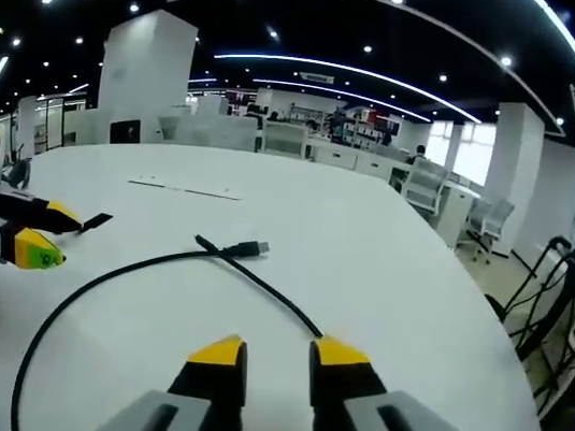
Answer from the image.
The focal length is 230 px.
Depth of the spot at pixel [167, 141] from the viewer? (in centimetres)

225 cm

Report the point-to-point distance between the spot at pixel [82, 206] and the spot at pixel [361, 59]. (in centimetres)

499 cm

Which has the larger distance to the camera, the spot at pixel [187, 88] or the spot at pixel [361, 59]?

The spot at pixel [361, 59]

